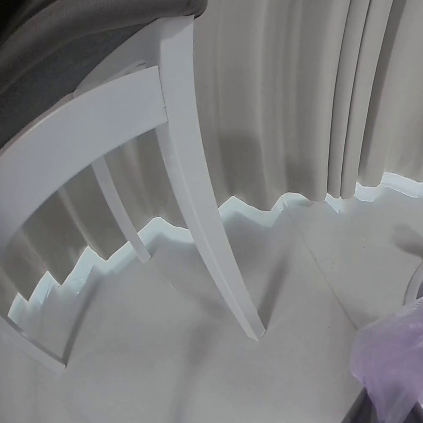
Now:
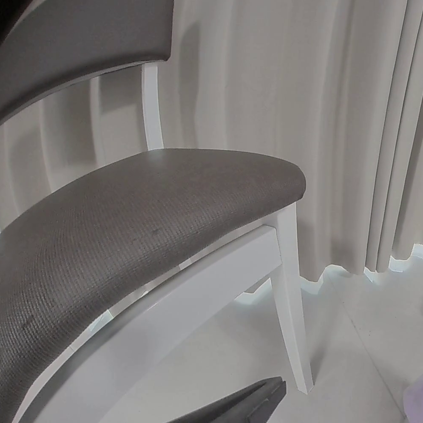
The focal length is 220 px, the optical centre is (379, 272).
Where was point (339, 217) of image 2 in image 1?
[293, 132]
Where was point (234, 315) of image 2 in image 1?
[176, 258]
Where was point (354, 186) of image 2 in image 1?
[309, 91]
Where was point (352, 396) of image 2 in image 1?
[311, 339]
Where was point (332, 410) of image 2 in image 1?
[288, 358]
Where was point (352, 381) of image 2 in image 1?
[311, 322]
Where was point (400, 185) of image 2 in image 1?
[366, 92]
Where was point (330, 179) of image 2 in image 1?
[282, 86]
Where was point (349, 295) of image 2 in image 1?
[309, 226]
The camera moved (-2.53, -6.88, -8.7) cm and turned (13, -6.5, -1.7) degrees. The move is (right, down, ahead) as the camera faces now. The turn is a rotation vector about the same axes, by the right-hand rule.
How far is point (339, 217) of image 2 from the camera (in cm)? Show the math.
Same point in image 1: (293, 132)
Lens distortion: too large to triangulate
Depth by eye ≈ 63.2 cm
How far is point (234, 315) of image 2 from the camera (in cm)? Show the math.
Same point in image 1: (176, 258)
Lens distortion: too large to triangulate
Depth by eye ≈ 54.5 cm
